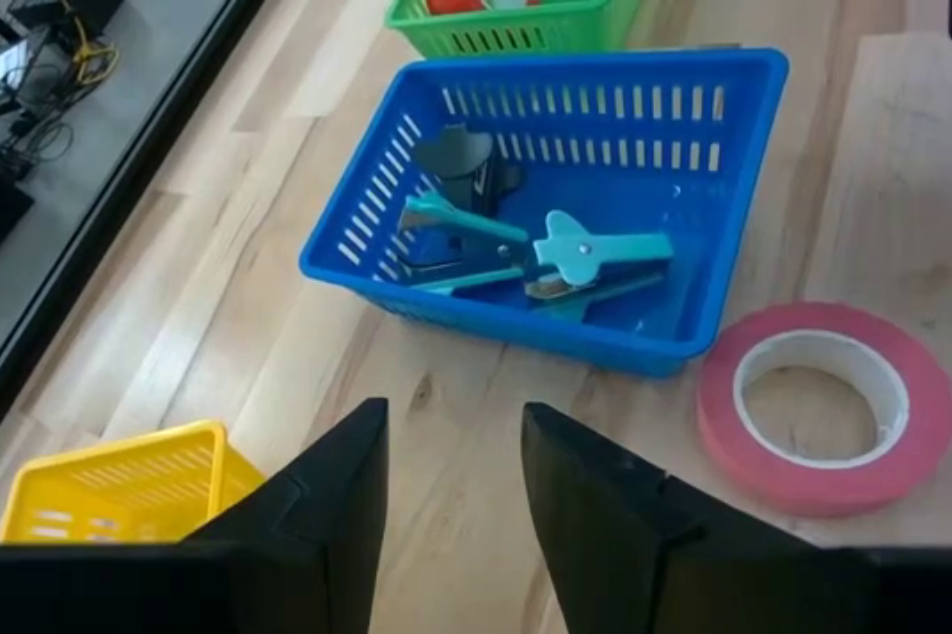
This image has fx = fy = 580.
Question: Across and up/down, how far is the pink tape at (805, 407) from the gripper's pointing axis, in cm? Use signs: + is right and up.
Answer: [12.4, -3.5]

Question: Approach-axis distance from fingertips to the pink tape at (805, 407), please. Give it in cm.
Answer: 7.4

